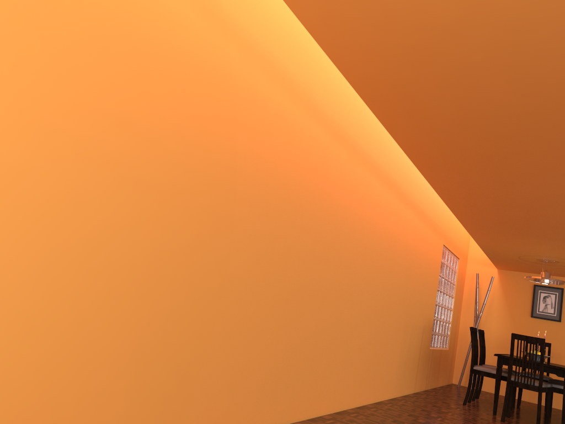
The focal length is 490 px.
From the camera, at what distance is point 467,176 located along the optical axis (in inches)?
127

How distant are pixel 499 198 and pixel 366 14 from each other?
236 cm

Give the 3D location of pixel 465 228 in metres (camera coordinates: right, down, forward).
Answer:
(1.80, 0.16, 4.80)

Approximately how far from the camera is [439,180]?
344 cm

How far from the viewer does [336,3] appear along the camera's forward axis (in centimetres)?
168

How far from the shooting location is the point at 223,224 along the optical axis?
220 cm

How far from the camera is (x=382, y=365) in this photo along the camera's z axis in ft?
14.0

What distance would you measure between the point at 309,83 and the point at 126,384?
1.84m

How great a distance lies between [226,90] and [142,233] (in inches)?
29.9

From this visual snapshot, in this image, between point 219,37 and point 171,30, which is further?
point 219,37

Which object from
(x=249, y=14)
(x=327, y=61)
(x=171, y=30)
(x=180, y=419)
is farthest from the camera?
(x=327, y=61)

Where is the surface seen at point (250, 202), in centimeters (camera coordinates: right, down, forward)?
(-16, -4, 237)

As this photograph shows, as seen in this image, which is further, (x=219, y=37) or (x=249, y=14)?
(x=249, y=14)

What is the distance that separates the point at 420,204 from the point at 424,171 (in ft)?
5.48

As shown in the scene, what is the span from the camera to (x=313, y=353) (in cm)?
308

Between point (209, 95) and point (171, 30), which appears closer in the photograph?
point (171, 30)

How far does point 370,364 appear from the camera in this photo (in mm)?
3999

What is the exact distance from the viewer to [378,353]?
4.16m

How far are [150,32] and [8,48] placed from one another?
54cm

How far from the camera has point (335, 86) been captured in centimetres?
308

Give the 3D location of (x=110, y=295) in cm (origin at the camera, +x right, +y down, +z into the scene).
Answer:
(-60, 29, 169)

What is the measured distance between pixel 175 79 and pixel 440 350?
214 inches

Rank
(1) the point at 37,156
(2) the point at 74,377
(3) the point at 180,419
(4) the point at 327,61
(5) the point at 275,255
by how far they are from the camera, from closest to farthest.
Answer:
(1) the point at 37,156 < (2) the point at 74,377 < (3) the point at 180,419 < (5) the point at 275,255 < (4) the point at 327,61
